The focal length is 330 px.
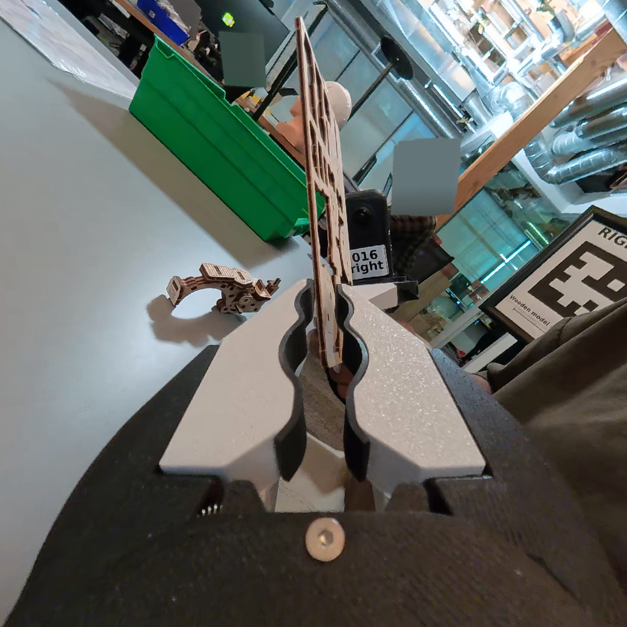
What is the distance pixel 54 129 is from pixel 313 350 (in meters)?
0.305

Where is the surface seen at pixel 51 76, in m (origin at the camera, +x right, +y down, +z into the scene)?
(-0.285, -0.261, 0.380)

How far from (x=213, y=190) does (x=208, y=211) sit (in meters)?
0.085

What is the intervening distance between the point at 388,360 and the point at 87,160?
1.116 ft

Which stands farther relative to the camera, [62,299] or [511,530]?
[62,299]

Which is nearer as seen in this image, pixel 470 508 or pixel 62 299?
pixel 470 508

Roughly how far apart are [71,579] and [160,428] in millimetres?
27

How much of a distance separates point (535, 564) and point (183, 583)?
50 millimetres

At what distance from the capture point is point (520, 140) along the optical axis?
245.7cm

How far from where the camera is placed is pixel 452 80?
4.322 meters

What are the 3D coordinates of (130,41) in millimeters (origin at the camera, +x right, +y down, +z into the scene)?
(-1359, -2046, 2569)

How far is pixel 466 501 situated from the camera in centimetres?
5.7

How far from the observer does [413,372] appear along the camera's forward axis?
85 millimetres

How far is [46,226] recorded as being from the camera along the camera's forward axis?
0.210m

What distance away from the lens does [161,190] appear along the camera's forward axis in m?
0.372

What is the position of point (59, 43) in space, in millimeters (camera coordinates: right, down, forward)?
(-348, -374, 478)

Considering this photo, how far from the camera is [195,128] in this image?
467 millimetres

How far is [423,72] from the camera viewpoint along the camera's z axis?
4795 millimetres

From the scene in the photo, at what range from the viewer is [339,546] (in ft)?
0.166

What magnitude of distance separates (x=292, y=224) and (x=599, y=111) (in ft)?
10.015
